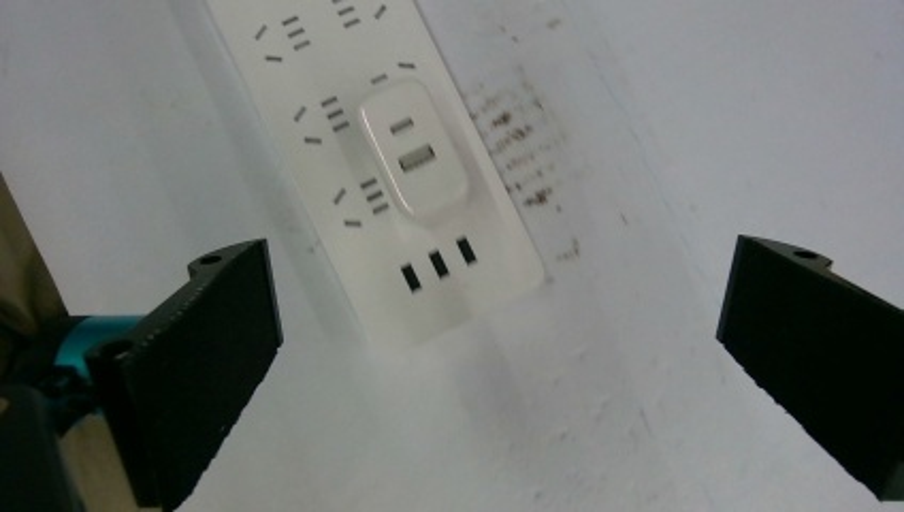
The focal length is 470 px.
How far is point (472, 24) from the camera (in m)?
0.246
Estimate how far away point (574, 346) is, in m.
0.241
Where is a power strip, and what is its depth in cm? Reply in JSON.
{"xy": [431, 252], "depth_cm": 21.0}
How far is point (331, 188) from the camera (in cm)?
20.9
